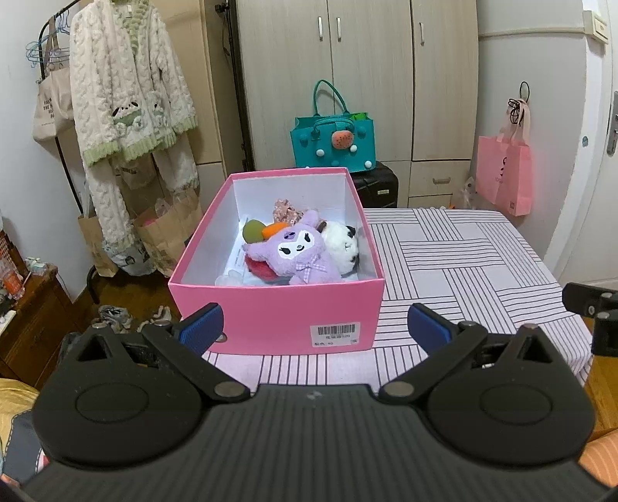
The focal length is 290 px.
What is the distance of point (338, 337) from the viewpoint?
0.275 meters

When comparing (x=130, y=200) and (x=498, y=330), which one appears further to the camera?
(x=130, y=200)

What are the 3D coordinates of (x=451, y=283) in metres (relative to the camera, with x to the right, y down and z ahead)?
(0.198, 0.062, 0.371)

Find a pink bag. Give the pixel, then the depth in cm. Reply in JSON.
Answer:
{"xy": [504, 173], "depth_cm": 87.8}

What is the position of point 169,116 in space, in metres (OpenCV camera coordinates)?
(-0.550, -0.479, 0.948)

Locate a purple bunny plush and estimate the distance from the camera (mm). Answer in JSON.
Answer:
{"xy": [297, 251], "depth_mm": 336}

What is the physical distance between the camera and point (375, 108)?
3.489 feet

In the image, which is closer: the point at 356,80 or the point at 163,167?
the point at 356,80

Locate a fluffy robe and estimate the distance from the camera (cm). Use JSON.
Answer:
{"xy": [128, 96], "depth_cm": 69.6}

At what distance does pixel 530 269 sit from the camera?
14.81 inches

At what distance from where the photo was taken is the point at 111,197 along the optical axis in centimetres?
76.8

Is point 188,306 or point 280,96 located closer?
point 188,306

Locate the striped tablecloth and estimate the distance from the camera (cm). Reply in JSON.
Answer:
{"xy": [463, 254], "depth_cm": 42.3}

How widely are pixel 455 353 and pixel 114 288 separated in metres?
1.694

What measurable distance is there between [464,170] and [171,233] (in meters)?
1.354

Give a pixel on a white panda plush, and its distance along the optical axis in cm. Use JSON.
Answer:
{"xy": [343, 241], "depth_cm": 36.8}

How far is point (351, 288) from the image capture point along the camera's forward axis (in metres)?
0.238

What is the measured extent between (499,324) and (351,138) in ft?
2.548

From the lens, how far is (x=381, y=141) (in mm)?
1146

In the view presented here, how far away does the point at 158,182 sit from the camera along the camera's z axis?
122.4 cm

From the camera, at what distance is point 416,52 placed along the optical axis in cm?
93.4

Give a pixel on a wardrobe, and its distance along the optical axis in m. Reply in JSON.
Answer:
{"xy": [347, 77], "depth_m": 0.988}

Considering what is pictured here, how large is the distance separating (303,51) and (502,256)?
96.0 cm
